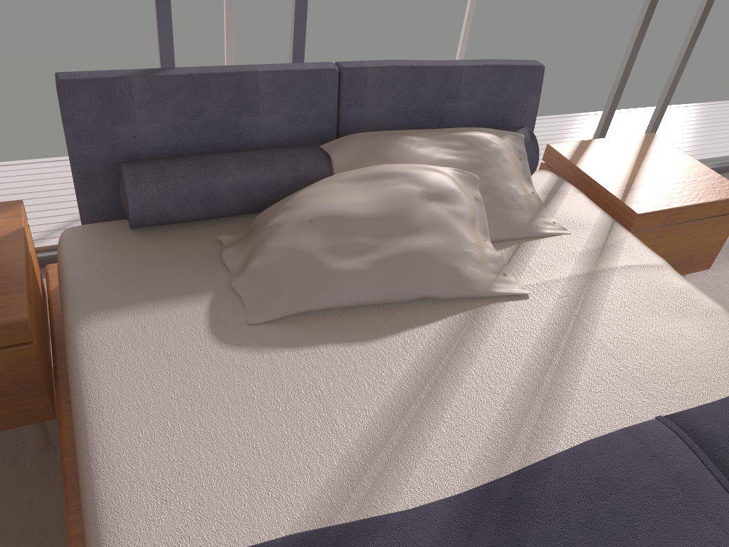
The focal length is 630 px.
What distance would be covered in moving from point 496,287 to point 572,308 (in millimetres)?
229

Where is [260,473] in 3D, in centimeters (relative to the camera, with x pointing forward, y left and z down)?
(129, 21, 41)

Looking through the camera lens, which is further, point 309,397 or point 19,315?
point 19,315

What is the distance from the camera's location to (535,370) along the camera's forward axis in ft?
5.30

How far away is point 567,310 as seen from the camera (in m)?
1.82

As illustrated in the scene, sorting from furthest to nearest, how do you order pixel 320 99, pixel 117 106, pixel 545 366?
pixel 320 99 > pixel 117 106 > pixel 545 366

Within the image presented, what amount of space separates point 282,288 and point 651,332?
1.05 metres

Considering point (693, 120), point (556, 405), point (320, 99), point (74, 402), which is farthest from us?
point (693, 120)

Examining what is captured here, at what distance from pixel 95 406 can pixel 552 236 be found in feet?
4.88

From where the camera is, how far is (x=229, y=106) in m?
1.94

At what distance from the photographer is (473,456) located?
1.38 m

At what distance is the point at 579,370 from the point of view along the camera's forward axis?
1634 millimetres

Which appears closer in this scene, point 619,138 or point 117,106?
point 117,106

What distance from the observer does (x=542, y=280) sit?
1919mm

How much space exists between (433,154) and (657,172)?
1143 millimetres

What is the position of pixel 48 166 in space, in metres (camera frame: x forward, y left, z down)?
(3.00, 1.50, -0.51)

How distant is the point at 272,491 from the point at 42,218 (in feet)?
6.44

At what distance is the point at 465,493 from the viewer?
1.30m

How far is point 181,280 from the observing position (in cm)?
172

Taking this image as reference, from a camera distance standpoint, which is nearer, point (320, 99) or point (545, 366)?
point (545, 366)

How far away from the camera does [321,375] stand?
1.51 m

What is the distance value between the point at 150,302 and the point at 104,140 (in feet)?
1.77

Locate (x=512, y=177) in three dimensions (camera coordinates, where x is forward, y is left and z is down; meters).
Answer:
(2.15, -0.50, -0.33)
